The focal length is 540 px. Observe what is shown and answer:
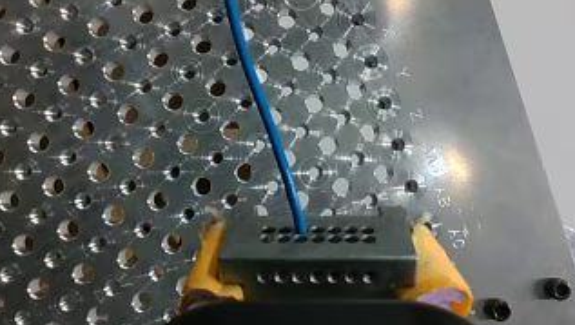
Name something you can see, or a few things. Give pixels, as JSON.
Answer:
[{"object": "dark connector", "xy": [318, 258]}]

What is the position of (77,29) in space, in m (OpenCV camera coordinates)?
(-0.092, -0.058, 0.244)

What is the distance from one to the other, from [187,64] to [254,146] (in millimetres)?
47

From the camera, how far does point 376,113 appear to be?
24.7 centimetres

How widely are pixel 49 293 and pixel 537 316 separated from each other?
8.60 inches

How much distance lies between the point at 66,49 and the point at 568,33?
237 millimetres

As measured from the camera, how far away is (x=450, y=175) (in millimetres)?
248

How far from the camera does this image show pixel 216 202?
0.244 metres

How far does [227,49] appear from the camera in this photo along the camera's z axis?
24.6cm

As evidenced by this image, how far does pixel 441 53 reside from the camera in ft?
0.818

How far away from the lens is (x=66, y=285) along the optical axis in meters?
0.241

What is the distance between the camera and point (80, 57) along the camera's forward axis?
0.245 metres

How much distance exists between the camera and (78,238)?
0.242 metres

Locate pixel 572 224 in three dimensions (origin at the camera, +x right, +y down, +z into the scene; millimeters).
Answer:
(141, 31, 266)

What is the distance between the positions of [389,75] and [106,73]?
12.6 centimetres
